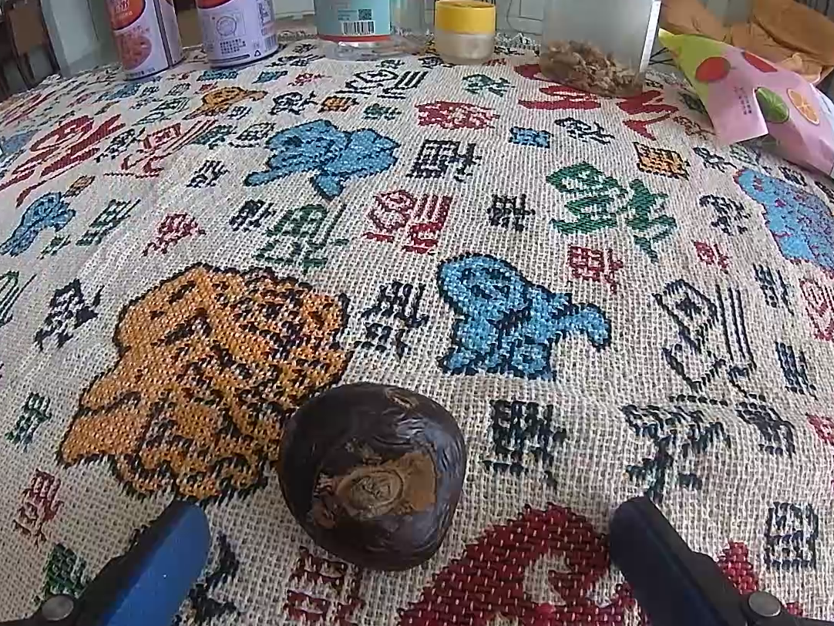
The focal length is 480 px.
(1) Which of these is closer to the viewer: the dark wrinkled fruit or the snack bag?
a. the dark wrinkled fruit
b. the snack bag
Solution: a.
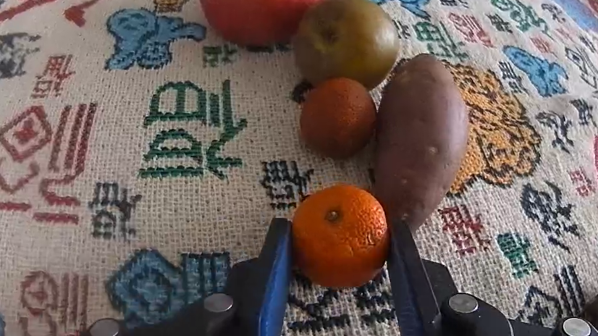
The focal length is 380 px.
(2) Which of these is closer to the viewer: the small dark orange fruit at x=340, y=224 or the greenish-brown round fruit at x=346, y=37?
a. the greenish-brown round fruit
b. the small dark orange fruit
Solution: b.
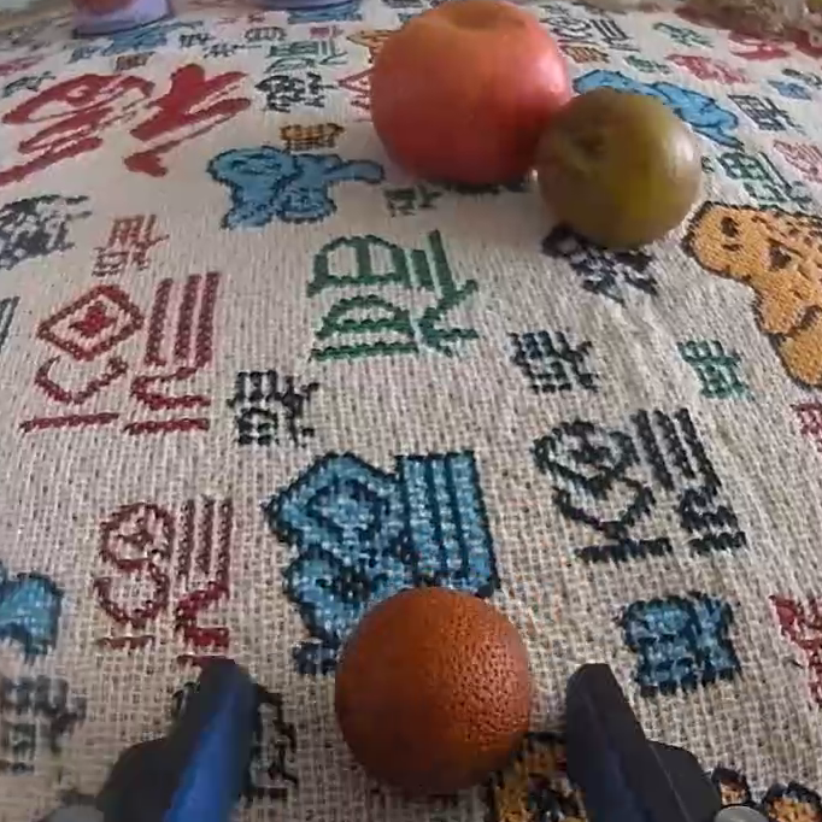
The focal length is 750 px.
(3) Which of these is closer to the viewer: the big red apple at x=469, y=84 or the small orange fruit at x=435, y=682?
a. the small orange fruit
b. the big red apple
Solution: a.
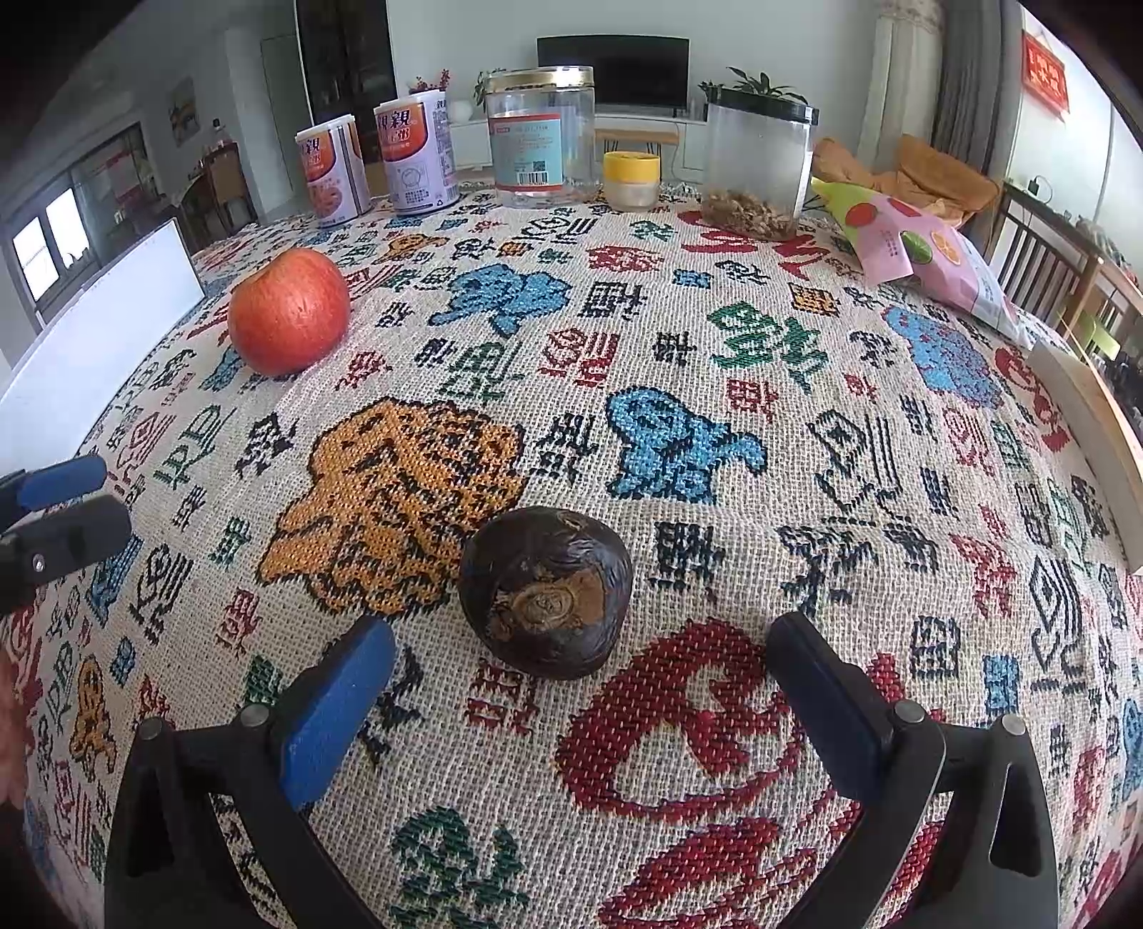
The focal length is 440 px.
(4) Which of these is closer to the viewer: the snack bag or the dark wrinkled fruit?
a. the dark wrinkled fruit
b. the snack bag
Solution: a.
